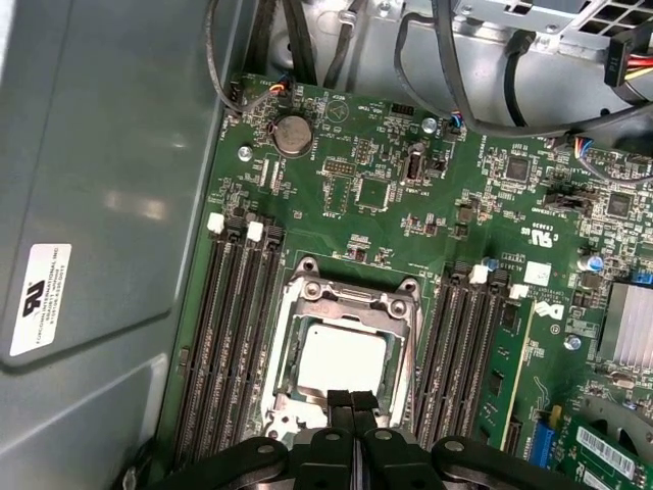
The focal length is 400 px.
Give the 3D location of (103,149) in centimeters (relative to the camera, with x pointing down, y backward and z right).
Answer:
(-3.1, -12.5, -7.0)

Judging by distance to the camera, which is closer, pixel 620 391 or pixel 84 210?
pixel 84 210

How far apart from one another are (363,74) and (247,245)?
120 millimetres

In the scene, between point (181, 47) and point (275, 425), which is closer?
point (181, 47)

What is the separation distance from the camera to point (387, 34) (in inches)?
9.19

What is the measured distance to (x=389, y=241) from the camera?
0.718ft

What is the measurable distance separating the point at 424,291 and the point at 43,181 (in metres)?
0.176

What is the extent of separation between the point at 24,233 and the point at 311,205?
139 mm

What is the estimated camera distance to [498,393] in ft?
0.644

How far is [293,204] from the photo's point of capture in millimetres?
220

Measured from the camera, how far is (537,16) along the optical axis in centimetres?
14.0

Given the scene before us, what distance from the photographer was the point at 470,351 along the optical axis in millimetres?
214

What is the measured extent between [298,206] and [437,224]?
76 mm

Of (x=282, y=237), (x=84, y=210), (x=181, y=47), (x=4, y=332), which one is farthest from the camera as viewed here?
(x=282, y=237)

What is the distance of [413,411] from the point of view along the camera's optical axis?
217 mm

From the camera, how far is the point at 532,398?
0.716 ft

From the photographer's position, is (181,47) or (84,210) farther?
(181,47)

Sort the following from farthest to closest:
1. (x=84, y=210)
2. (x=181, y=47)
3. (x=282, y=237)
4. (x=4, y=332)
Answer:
(x=282, y=237) → (x=181, y=47) → (x=84, y=210) → (x=4, y=332)

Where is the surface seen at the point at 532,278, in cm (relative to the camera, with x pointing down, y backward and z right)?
(1.5, -21.8, 11.2)

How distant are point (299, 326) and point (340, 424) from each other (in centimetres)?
9.5

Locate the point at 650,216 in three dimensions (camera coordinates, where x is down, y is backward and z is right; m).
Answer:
(-0.018, -0.217, 0.176)

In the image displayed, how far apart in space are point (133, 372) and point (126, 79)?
129mm

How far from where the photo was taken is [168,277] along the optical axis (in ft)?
0.653
